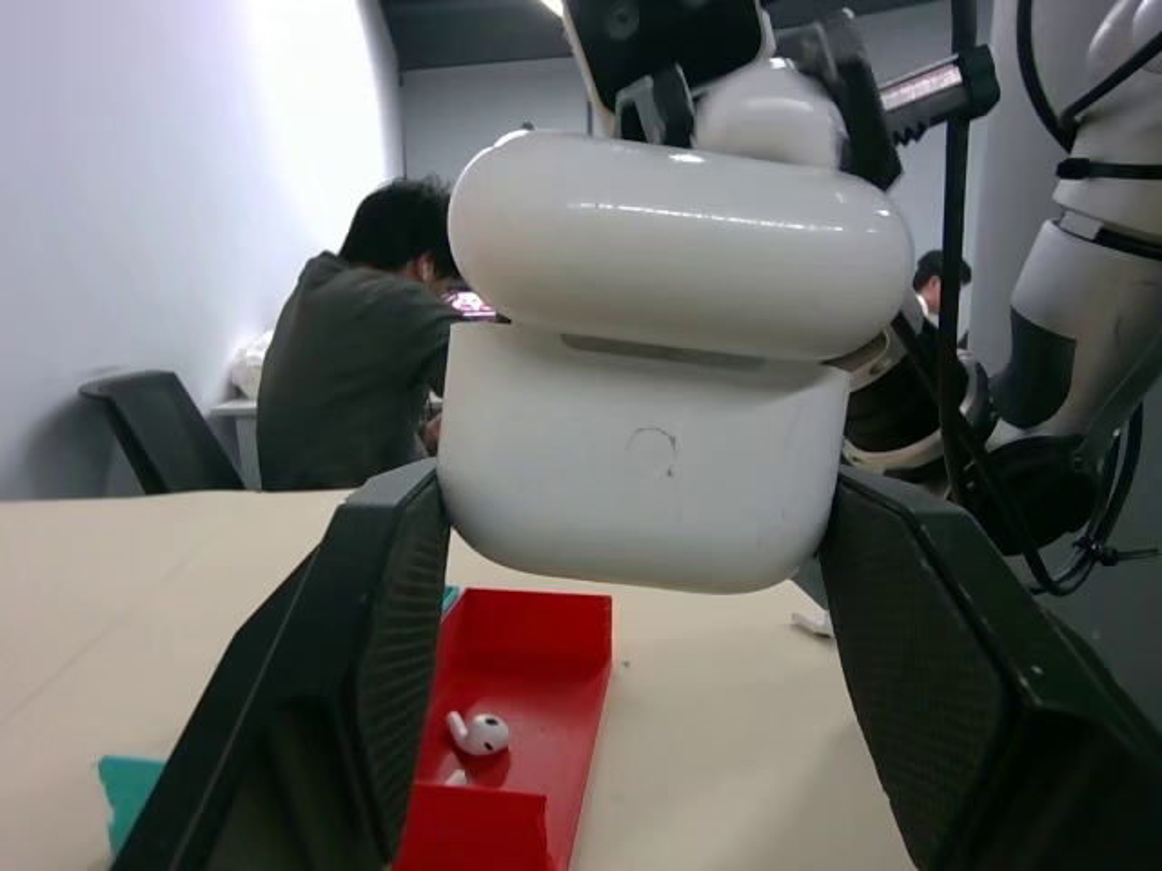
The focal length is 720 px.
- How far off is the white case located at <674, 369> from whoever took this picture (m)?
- 0.087 metres
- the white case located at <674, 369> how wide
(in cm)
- 5.0 centimetres
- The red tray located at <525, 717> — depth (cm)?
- 32.0 centimetres
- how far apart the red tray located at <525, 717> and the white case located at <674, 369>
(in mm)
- 272 millimetres
